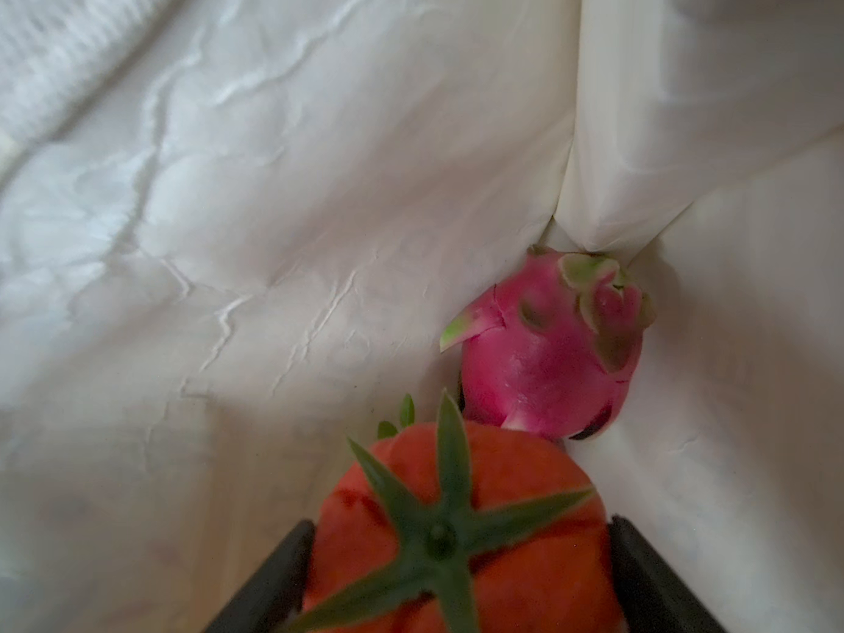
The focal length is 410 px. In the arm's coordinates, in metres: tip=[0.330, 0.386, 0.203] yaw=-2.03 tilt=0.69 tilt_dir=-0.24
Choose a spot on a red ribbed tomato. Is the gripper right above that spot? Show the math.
Red ribbed tomato: pixel (467, 576)
Where the gripper would land: (458, 543)
Gap right in the picture ≈ 0.005 m
Gap up in the picture ≈ 0.003 m
Picture right, in the arm's axes = (cos(yaw), sin(yaw)) = (cos(-2.03), sin(-2.03)) = (-0.443, -0.896)
Picture up, in the arm's axes = (-sin(yaw), cos(yaw)) = (0.896, -0.443)
Move = gap right × picture right + gap up × picture up = 0.005 × (-0.443, -0.896) + 0.003 × (0.896, -0.443) = (0.000, -0.006) m
Goal = tip + move = (0.330, 0.386) + (0.000, -0.006) = (0.330, 0.380) m
Length of the move = √(0.000² + (-0.006)²) = 0.006 m
Lined up (within 0.02 m)? 0.006 < 0.02, so yes
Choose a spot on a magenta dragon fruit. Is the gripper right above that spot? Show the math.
Magenta dragon fruit: pixel (550, 360)
Where the gripper would land: (458, 543)
Gap right in the picture ≈ 0.025 m
Gap up in the picture ≈ 0.045 m
Picture right, in the arm's axes = (cos(yaw), sin(yaw)) = (cos(-2.03), sin(-2.03)) = (-0.443, -0.896)
Picture up, in the arm's axes = (-sin(yaw), cos(yaw)) = (0.896, -0.443)
Move = gap right × picture right + gap up × picture up = 0.025 × (-0.443, -0.896) + 0.045 × (0.896, -0.443) = (0.029, -0.042) m
Goal = tip + move = (0.330, 0.386) + (0.029, -0.042) = (0.359, 0.344) m
Length of the move = √(0.029² + (-0.042)²) = 0.051 m
Lined up (within 0.02 m)? 0.051 ≥ 0.02, so no
